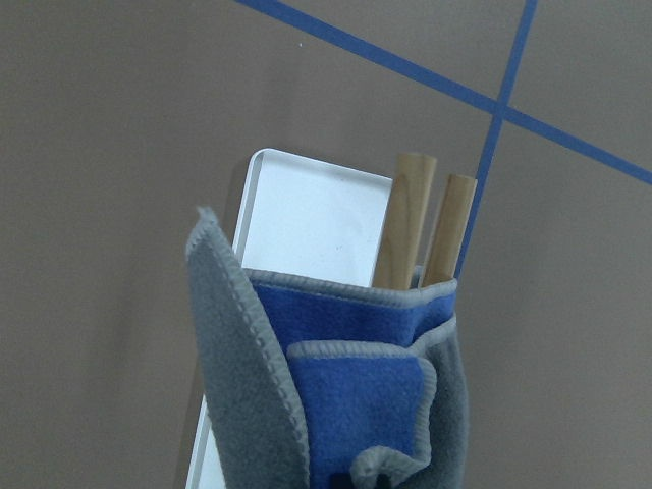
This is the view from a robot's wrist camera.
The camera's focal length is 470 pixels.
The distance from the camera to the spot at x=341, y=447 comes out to 14.3 centimeters.
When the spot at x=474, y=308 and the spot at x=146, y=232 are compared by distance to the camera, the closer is the spot at x=146, y=232.
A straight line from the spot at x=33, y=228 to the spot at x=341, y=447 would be 20.2 centimeters long.
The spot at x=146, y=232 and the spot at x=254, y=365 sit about 15.3 centimeters from each other.
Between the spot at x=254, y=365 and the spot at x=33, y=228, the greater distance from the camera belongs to the spot at x=33, y=228.
